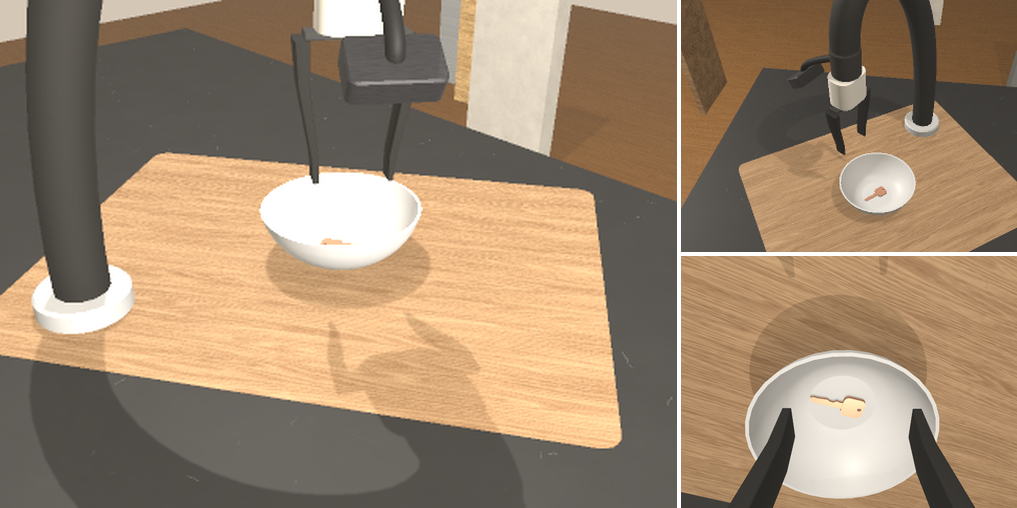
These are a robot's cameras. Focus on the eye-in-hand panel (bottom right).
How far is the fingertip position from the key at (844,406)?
approx. 13.3 cm
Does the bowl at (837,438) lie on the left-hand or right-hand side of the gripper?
left
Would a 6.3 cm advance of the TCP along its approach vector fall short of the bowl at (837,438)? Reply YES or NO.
YES
